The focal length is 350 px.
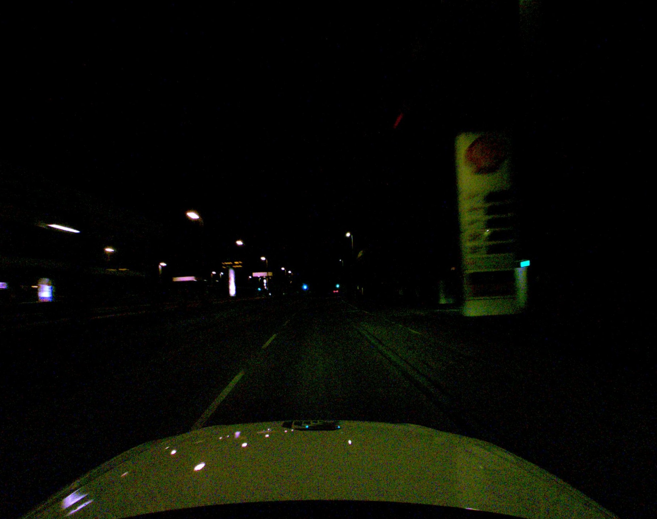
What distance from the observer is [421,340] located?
884cm

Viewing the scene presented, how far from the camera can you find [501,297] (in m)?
11.5

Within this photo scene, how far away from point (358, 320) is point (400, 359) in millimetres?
8662

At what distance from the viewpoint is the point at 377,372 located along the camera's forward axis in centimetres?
626

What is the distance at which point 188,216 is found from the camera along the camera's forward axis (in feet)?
51.8

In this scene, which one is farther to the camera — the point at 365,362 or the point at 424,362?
the point at 365,362

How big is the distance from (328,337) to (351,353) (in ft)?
10.2

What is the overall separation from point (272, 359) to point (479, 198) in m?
8.29

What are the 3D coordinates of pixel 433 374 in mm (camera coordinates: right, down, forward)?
(1643, 1792, 5542)

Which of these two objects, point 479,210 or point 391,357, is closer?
point 391,357

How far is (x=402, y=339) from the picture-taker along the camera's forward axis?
9097 mm

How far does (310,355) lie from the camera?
804 cm

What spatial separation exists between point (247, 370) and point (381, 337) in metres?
4.40

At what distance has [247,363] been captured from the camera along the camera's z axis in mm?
7295

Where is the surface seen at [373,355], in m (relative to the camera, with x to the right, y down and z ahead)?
(1.00, 2.15, 7.91)

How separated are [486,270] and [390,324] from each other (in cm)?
368

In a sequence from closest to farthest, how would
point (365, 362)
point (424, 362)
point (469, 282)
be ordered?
point (424, 362) → point (365, 362) → point (469, 282)

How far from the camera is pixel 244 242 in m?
26.7

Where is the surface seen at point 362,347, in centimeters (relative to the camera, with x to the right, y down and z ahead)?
(86, 224, 890)

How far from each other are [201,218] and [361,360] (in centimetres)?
1161

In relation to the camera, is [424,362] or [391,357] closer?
[424,362]

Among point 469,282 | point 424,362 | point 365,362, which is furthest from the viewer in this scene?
point 469,282

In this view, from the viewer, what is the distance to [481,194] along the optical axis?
38.4 ft
